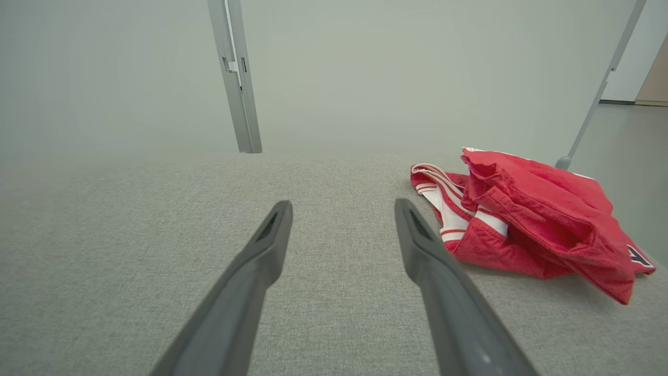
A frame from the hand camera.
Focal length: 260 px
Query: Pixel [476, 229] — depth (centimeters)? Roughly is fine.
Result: 22
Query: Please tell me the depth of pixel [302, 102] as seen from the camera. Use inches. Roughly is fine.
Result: 28
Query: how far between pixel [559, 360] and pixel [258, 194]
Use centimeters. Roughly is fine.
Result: 33
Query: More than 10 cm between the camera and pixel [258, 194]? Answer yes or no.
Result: yes
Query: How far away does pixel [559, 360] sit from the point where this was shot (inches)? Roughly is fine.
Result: 7
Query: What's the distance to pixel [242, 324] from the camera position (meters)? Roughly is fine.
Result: 0.06
